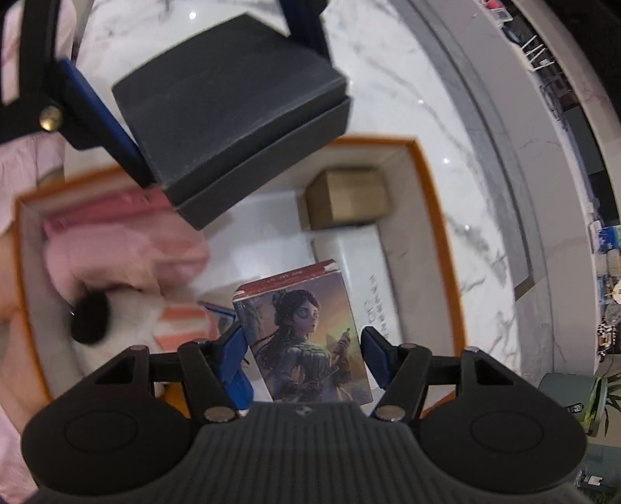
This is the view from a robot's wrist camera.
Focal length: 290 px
The surface at <433, 469> has a depth from the camera of 4 centimetres.
From the viewpoint of this photo, the surface at <479, 222> is 35 centimetres away.
Measured from the camera, the surface at <335, 59> is 34 centimetres away.
The estimated depth of the surface at <352, 41> from the camera is 35 centimetres.
The z-distance from the camera to the surface at <486, 293> is 34 centimetres.
